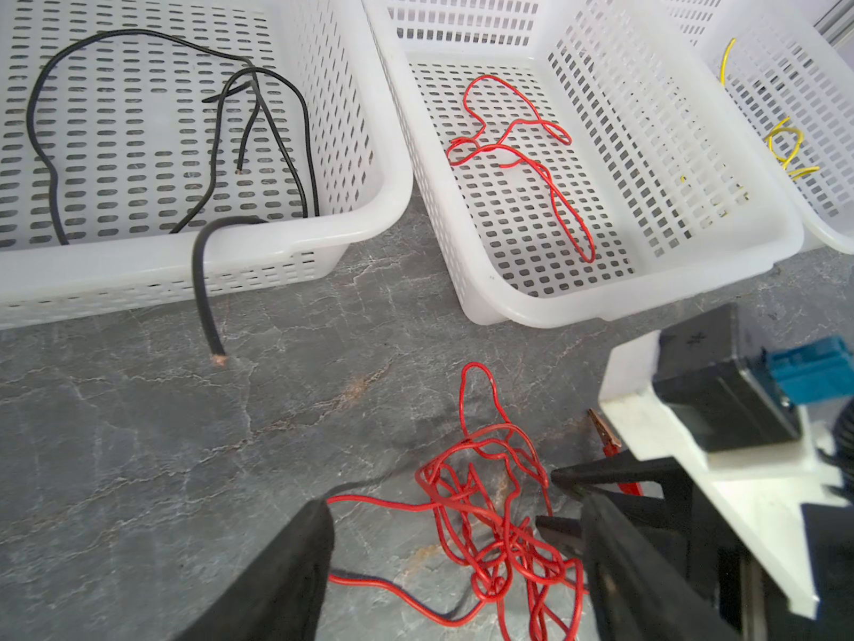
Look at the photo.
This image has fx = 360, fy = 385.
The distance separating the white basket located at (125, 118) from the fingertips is 13.0 inches.
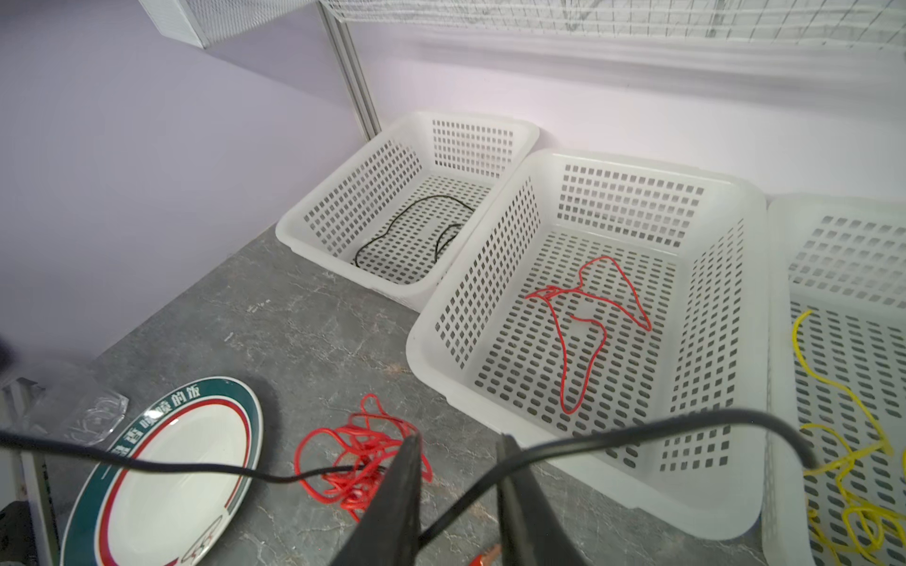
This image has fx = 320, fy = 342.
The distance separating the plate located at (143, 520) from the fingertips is 17.6 inches.
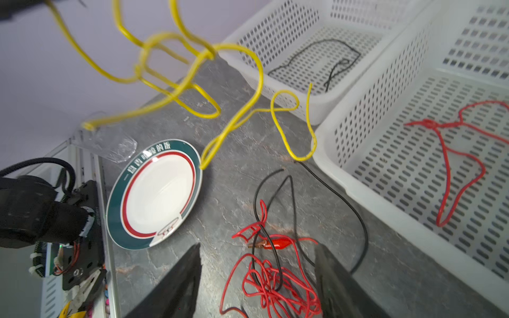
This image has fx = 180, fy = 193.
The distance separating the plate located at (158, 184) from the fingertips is 13.1 inches.
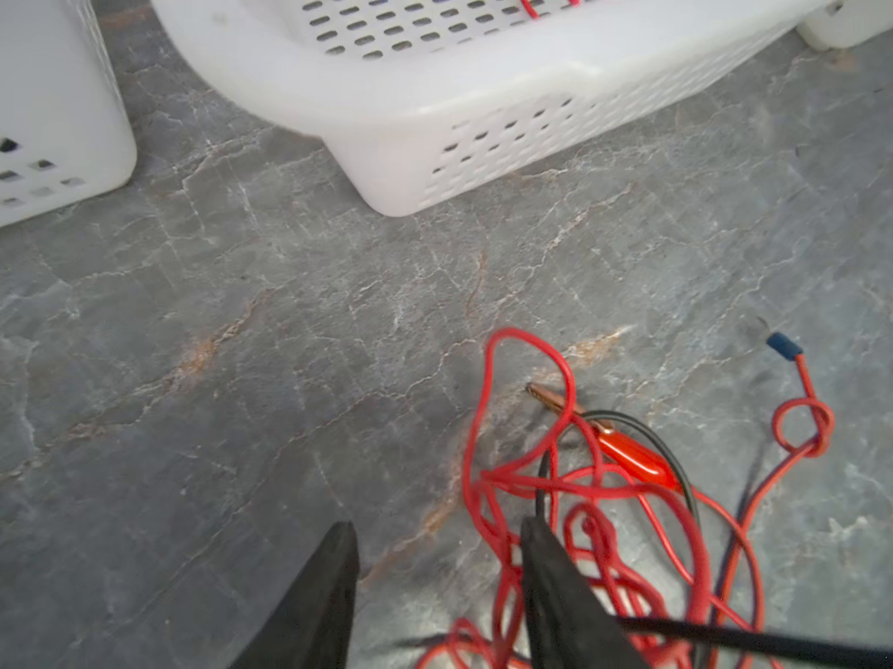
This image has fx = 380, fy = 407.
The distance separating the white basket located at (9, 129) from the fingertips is 6.3 inches.
